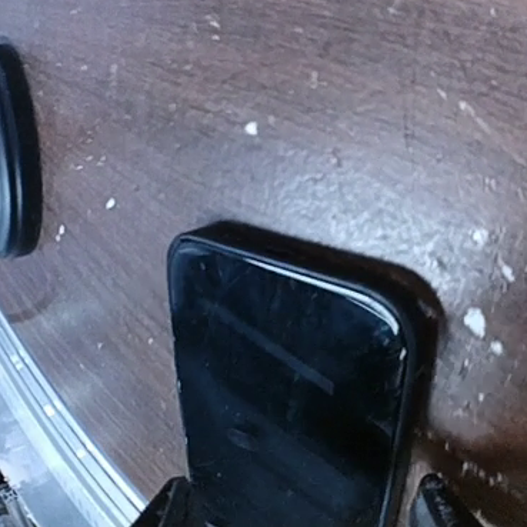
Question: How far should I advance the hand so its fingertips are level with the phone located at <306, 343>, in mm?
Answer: ~21 millimetres.

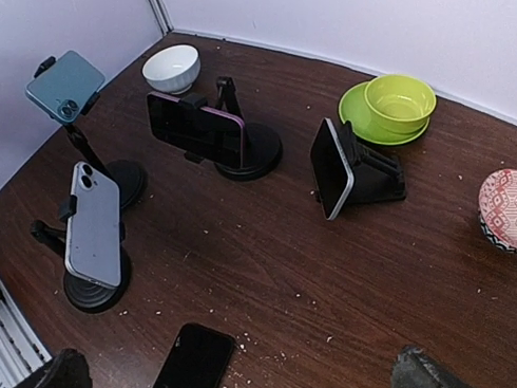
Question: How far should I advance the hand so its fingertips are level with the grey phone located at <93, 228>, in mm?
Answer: ~251 millimetres.

